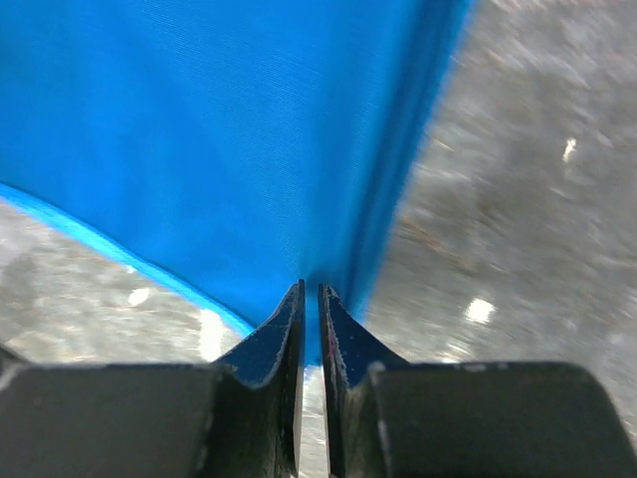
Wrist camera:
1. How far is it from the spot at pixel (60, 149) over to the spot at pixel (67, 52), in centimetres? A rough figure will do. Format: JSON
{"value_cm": 5}
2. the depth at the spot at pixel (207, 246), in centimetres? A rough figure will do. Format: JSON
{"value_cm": 18}
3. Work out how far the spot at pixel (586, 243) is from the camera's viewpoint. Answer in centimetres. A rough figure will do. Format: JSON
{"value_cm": 11}
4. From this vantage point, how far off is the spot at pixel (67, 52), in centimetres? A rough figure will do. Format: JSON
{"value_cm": 17}
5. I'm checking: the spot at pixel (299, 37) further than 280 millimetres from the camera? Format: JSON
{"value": false}
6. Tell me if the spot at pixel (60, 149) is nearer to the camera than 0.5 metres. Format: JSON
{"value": true}
